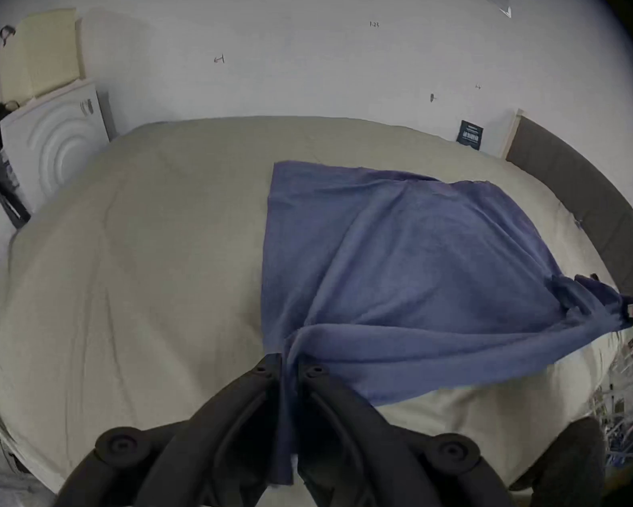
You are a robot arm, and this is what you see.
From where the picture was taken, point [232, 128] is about 64 cm away.
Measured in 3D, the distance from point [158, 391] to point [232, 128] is 74 cm.
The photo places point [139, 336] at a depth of 17 cm.
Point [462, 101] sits 85 cm from the camera.
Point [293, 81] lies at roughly 79 cm from the camera.
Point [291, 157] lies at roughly 46 cm from the camera.
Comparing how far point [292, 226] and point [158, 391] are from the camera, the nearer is point [158, 391].
